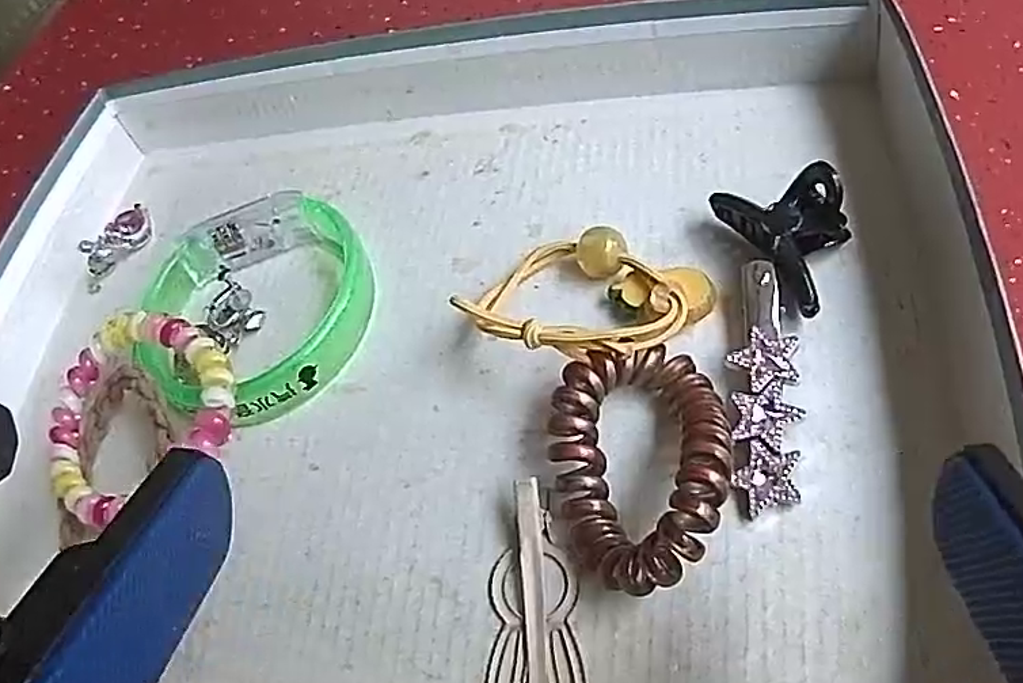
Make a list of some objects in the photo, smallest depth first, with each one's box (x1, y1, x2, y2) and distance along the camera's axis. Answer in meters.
brown spiral hair tie: [547, 346, 733, 596]; 0.164 m
star hair clip: [726, 259, 805, 520]; 0.169 m
yellow hair tie: [450, 225, 716, 357]; 0.197 m
black hair claw clip: [710, 160, 851, 318]; 0.202 m
colorful beaded bracelet: [47, 310, 233, 532]; 0.209 m
green plastic bracelet: [134, 191, 376, 426]; 0.241 m
small silver pink charm: [77, 202, 153, 293]; 0.261 m

